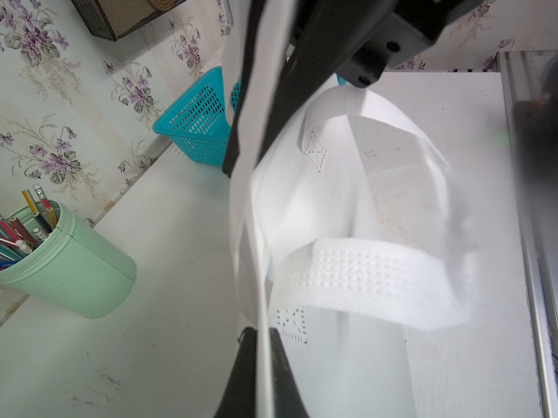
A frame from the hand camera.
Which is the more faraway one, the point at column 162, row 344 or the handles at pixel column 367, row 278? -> point at column 162, row 344
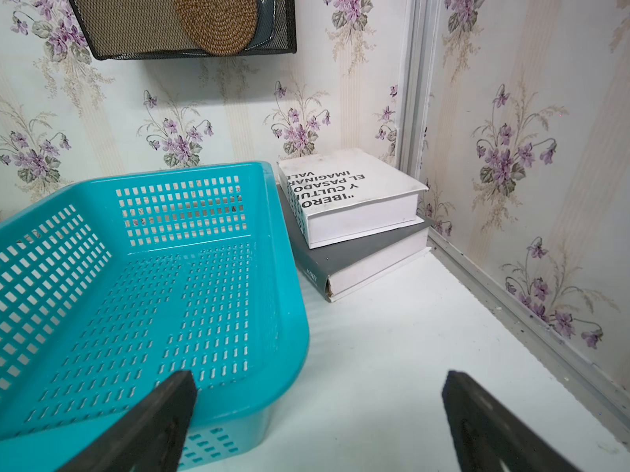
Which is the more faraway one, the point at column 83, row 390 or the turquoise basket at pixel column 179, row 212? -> turquoise basket at pixel column 179, row 212
